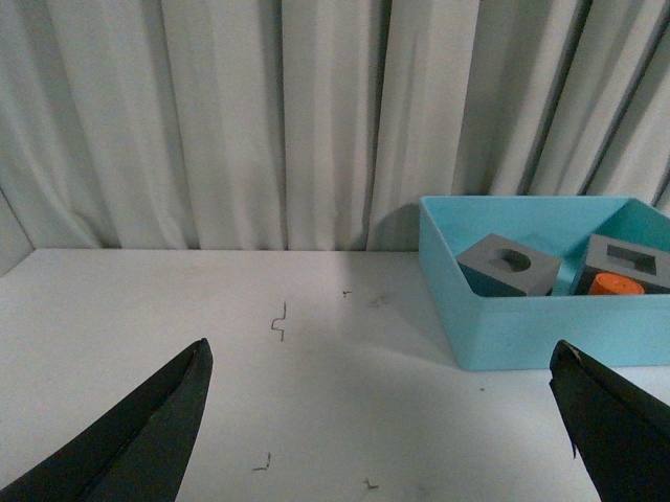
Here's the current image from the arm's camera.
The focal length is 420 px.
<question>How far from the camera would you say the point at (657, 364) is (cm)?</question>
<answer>Estimated at 44.8 centimeters.</answer>
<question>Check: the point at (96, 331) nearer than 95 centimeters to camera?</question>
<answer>Yes.</answer>
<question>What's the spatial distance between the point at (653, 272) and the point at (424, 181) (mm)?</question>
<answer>About 286 millimeters, straight-line.</answer>
